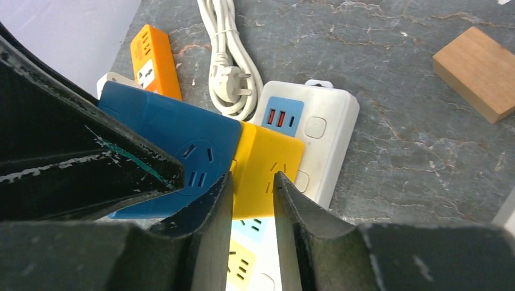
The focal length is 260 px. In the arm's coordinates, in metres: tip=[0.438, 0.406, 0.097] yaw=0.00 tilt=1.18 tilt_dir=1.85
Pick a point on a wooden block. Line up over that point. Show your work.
Wooden block: pixel (474, 63)
Going straight down, the gripper lands at: (256, 176)
Offset right in the image ≈ 0.113 m
Offset up in the image ≈ 0.063 m
Image right, in the arm's axes = (cos(yaw), sin(yaw)) = (cos(0.00), sin(0.00)) = (1.000, 0.000)
Image up, in the arm's axes = (-sin(yaw), cos(yaw)) = (0.000, 1.000)
Move = offset right × image right + offset up × image up = 0.113 × (1.000, 0.000) + 0.063 × (0.000, 1.000) = (0.113, 0.063) m
Target = tip + move = (0.438, 0.406) + (0.113, 0.063) = (0.551, 0.469) m
Length of the move = √(0.113² + 0.063²) = 0.129 m
Lined up already (within 0.02 m)? 0.129 ≥ 0.02, so no
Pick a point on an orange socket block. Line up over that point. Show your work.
Orange socket block: pixel (150, 48)
Going straight down, the gripper lands at: (256, 176)
Offset right in the image ≈ -0.201 m
Offset up in the image ≈ 0.182 m
Image right, in the arm's axes = (cos(yaw), sin(yaw)) = (cos(0.00), sin(0.00)) = (1.000, 0.000)
Image up, in the arm's axes = (-sin(yaw), cos(yaw)) = (0.000, 1.000)
Move = offset right × image right + offset up × image up = -0.201 × (1.000, 0.000) + 0.182 × (0.000, 1.000) = (-0.201, 0.182) m
Target = tip + move = (0.438, 0.406) + (-0.201, 0.182) = (0.237, 0.588) m
Length of the move = √((-0.201)² + 0.182²) = 0.271 m
Lined up already (within 0.02 m)? 0.271 ≥ 0.02, so no
